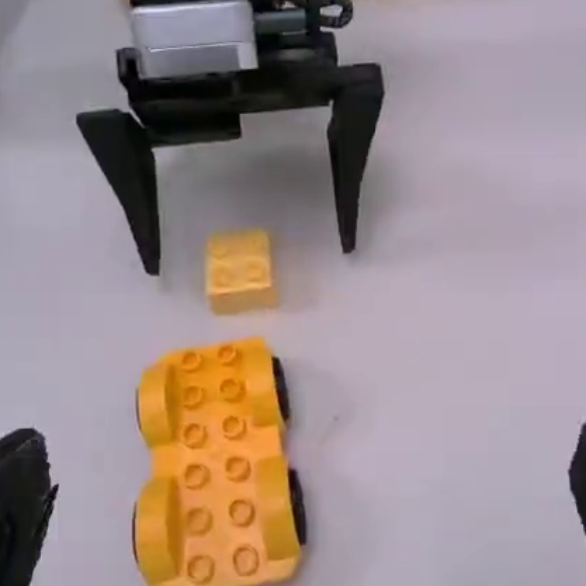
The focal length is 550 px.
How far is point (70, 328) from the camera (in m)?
0.277
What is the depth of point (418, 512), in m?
0.215
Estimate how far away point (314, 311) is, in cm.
27.2
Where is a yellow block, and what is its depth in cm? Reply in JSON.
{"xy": [215, 522], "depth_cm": 19.8}
